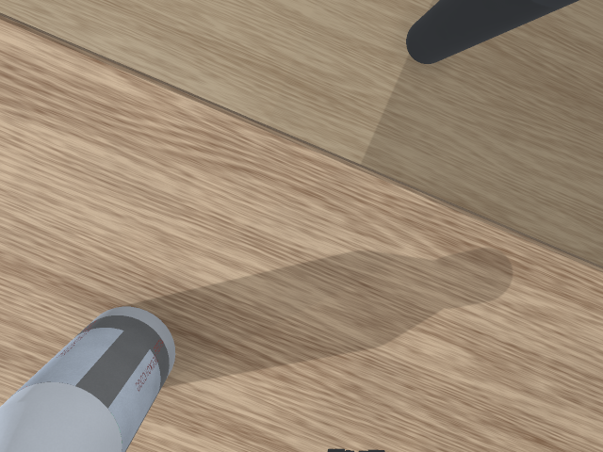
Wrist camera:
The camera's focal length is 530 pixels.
What's farther from the viewpoint: point [361, 344] or the bottle at [92, 388]? Point [361, 344].
What's farther from the viewpoint: point [327, 15] or point [74, 229]? Point [327, 15].
What's farther from the viewpoint: point [155, 185] or point [570, 23]? Point [570, 23].
Does point [497, 234] lie beyond 40 cm of the camera? Answer yes or no. No.
